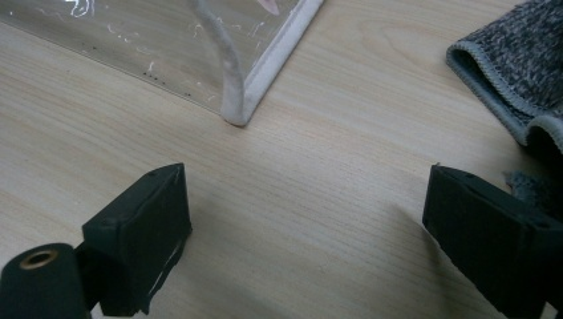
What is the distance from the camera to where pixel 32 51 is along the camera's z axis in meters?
0.142

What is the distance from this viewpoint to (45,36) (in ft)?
0.484

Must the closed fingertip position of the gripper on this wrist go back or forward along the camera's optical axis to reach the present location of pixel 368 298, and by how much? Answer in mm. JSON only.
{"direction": "back", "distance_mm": 20}

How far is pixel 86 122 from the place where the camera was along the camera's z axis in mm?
122

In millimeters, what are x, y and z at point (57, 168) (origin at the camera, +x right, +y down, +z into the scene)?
(-87, 3, 112)

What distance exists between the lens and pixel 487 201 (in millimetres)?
66

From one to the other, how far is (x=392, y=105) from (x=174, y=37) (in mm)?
114

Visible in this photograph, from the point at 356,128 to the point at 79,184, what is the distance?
113 millimetres

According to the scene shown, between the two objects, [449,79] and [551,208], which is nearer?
[551,208]

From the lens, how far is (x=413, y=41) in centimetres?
15.1

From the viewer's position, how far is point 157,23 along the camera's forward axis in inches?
6.06

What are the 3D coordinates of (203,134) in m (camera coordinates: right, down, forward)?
(-0.032, -0.010, 0.121)

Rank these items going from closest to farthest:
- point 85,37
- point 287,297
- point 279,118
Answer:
point 287,297, point 279,118, point 85,37

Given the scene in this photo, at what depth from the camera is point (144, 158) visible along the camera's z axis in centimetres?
11.5

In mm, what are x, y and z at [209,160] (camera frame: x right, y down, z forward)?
(-29, 0, 115)

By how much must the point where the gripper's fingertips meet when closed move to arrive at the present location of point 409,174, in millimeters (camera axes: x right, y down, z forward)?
(42, 0, 2)

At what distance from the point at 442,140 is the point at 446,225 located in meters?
0.056

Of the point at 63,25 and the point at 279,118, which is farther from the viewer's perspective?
the point at 63,25

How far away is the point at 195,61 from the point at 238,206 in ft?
0.256

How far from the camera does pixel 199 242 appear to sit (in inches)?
3.92

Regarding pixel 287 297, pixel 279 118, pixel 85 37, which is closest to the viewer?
pixel 287 297

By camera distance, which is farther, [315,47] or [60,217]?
[315,47]

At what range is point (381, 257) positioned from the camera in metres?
0.099

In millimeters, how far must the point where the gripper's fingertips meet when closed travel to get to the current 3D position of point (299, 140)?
17

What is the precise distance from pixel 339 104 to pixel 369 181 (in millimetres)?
39

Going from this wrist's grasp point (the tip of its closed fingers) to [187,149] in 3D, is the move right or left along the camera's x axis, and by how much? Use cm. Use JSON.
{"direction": "left", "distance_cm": 4.7}

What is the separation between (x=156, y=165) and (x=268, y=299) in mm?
66
